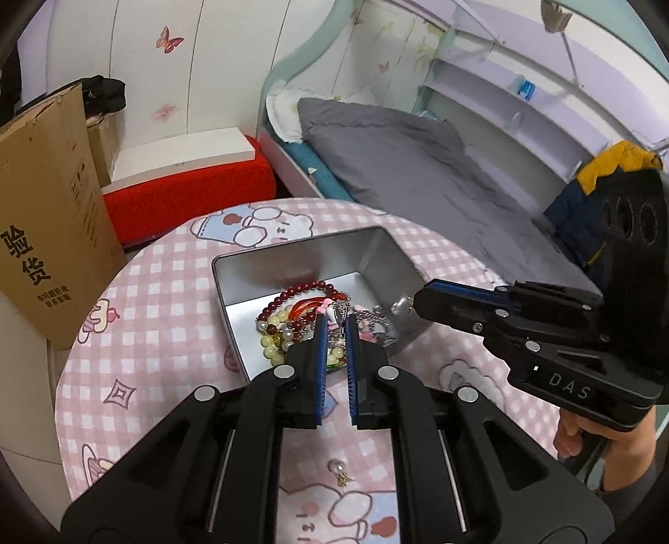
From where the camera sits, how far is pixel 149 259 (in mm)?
204

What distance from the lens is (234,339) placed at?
12.4 centimetres

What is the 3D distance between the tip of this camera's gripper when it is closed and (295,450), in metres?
0.103

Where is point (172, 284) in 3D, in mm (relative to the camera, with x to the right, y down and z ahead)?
(-147, 24, 197)

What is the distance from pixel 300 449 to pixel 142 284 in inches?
7.50

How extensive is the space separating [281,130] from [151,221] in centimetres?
68.3

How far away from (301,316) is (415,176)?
86.1 centimetres

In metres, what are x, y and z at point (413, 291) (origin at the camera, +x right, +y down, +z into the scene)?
(0.061, 0.027, 0.199)

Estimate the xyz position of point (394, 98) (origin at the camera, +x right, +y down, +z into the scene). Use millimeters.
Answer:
(385, -1074, 1479)

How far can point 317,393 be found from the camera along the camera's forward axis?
7.3 centimetres

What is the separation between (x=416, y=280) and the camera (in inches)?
7.65

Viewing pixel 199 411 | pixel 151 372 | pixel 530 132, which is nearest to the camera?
pixel 199 411

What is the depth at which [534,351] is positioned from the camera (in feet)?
0.237

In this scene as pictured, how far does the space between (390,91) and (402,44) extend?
348 millimetres

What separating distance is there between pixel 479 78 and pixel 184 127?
5.675ft

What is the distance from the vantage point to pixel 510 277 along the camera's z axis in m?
0.692

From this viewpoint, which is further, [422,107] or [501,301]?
[422,107]

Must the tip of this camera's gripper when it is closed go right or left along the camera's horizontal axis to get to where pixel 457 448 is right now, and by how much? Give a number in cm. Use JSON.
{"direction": "right", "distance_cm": 3.3}

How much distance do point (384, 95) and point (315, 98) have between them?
0.654 metres

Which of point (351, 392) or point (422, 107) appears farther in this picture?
point (422, 107)

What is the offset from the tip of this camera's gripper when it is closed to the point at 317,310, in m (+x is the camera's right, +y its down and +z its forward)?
(-0.016, 0.009, 0.078)

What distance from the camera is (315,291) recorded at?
233 millimetres

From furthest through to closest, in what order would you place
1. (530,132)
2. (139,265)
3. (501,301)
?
1. (530,132)
2. (139,265)
3. (501,301)

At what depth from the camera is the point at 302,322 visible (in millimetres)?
197

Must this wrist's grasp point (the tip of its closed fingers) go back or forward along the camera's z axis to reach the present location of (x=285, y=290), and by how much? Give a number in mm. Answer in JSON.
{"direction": "forward", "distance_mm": 92}

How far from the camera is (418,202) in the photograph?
2.643 feet

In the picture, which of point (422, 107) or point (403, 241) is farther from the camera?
point (422, 107)
